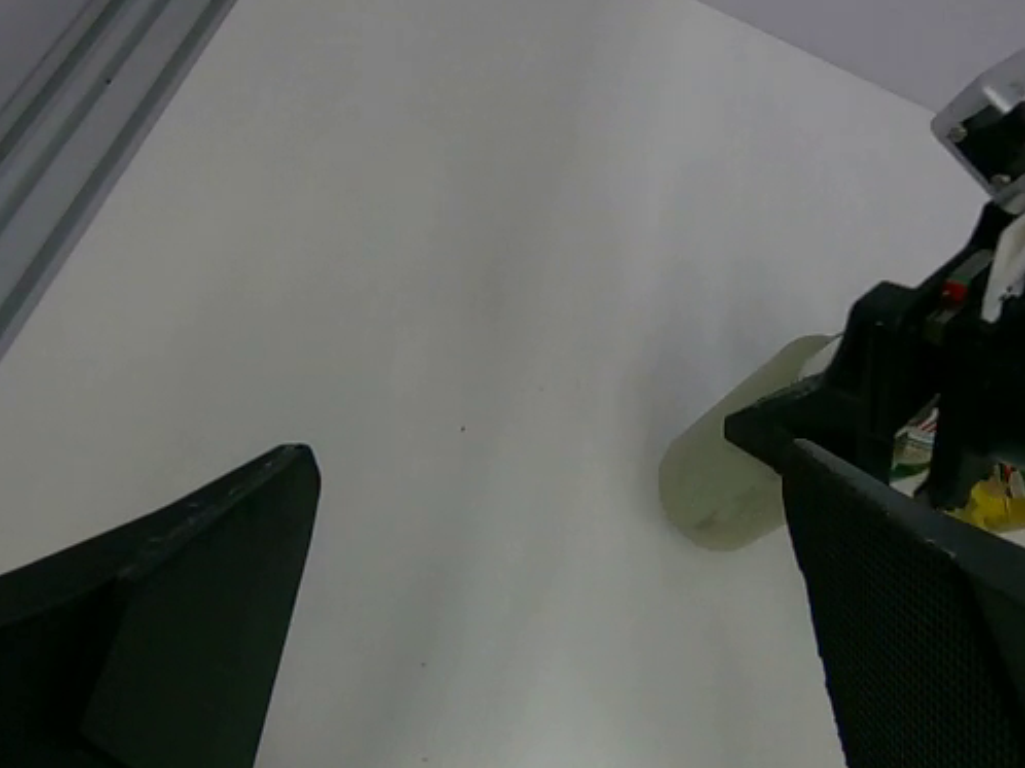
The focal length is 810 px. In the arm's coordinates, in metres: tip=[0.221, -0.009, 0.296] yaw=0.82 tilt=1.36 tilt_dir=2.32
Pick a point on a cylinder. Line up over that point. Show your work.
Cylinder: at (737, 476)
Spot straight below the gripper: (362, 655)
Error right in the image ≈ 0.155 m
Error up in the image ≈ 0.075 m
Image right, in the arm's axes = (cos(yaw), sin(yaw)) = (cos(0.82), sin(0.82)) = (0.682, 0.731)
Image up, in the arm's axes = (-sin(yaw), cos(yaw)) = (-0.731, 0.682)
Move = error right · image right + error up · image up = 0.155 · (0.682, 0.731) + 0.075 · (-0.731, 0.682) = (0.051, 0.164) m
New position = tip + move = (0.221, -0.009) + (0.051, 0.164) = (0.272, 0.155) m
Length of the move = √(0.051² + 0.164²) = 0.172 m
Lined up before moving (within 0.02 m)? 0.172 ≥ 0.02, so no
